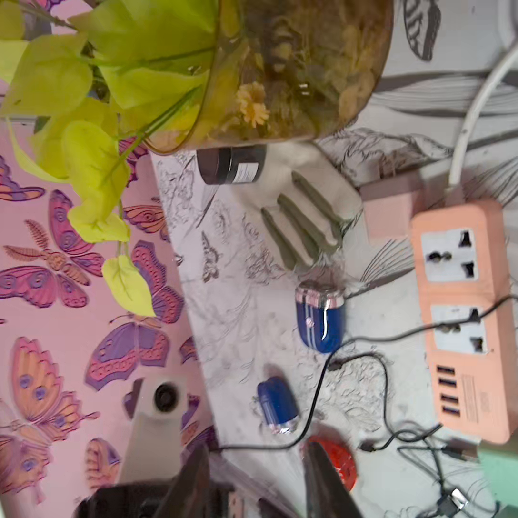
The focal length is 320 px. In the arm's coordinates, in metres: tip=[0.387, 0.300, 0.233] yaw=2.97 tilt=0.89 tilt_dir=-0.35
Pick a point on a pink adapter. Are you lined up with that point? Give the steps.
Pink adapter: pixel (389, 213)
Spot straight below the gripper: (486, 299)
Gap right in the picture ≈ -0.076 m
Gap up in the picture ≈ 0.045 m
Picture right, in the arm's axes = (cos(yaw), sin(yaw)) = (cos(2.97), sin(2.97)) = (-0.985, 0.171)
Picture up, in the arm's axes = (-sin(yaw), cos(yaw)) = (-0.171, -0.985)
Move = gap right × picture right + gap up × picture up = -0.076 × (-0.985, 0.171) + 0.045 × (-0.171, -0.985) = (0.067, -0.057) m
Goal = tip + move = (0.387, 0.300) + (0.067, -0.057) = (0.454, 0.243) m
Distance to move = √(0.067² + (-0.057)²) = 0.088 m
Lined up (within 0.02 m)? 0.088 ≥ 0.02, so no
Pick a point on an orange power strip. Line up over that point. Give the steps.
Orange power strip: pixel (458, 317)
Spot straight below the gripper: (486, 299)
Gap right in the picture ≈ -0.013 m
Gap up in the picture ≈ -0.017 m
Picture right, in the arm's axes = (cos(yaw), sin(yaw)) = (cos(2.97), sin(2.97)) = (-0.985, 0.171)
Picture up, in the arm's axes = (-sin(yaw), cos(yaw)) = (-0.171, -0.985)
Move = gap right × picture right + gap up × picture up = -0.013 × (-0.985, 0.171) + (-0.017) × (-0.171, -0.985) = (0.016, 0.015) m
Goal = tip + move = (0.387, 0.300) + (0.016, 0.015) = (0.403, 0.315) m
Distance to move = √(0.016² + 0.015²) = 0.022 m
Lined up already (within 0.02 m)? 0.022 ≥ 0.02, so no
